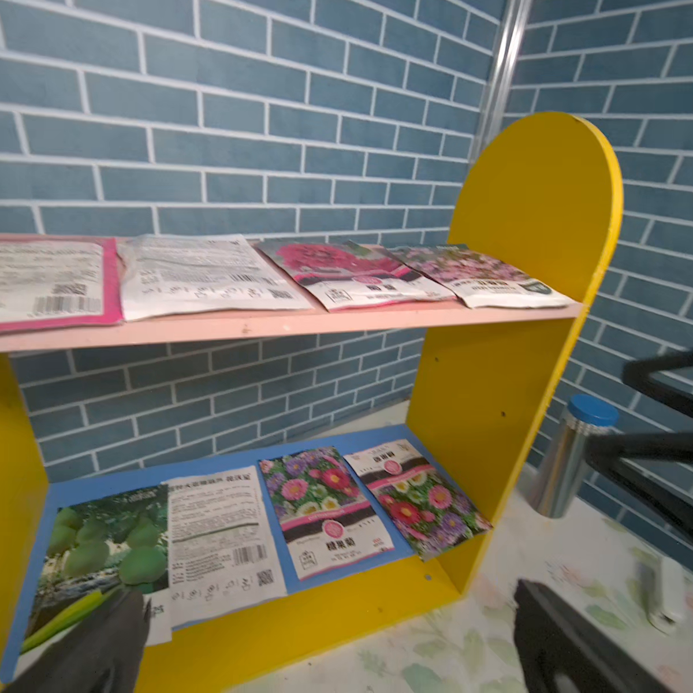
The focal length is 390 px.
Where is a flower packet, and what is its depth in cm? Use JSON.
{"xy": [335, 530], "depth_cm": 43.5}
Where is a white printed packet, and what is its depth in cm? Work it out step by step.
Location: (185, 272)
Opposite edges: (121, 279), (275, 268)
Apparent size = sqrt((275 - 121)^2 + (279 - 268)^2) = 154 px
Actual size ≈ 11.6 cm
Distance = focal length * actual size / apparent size = 390 * 11.6 / 154 = 29.4 cm
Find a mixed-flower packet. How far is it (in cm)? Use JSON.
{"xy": [488, 282], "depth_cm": 33.0}
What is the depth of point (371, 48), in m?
0.57
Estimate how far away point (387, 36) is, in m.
0.58
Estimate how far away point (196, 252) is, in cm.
31.7
